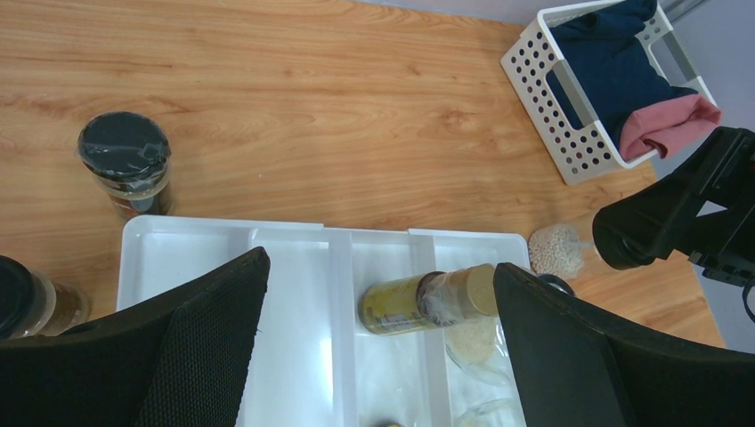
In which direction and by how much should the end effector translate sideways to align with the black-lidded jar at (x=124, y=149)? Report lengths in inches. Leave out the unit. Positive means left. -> 5.4
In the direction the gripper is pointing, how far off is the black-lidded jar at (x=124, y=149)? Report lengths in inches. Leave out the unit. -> 2.8
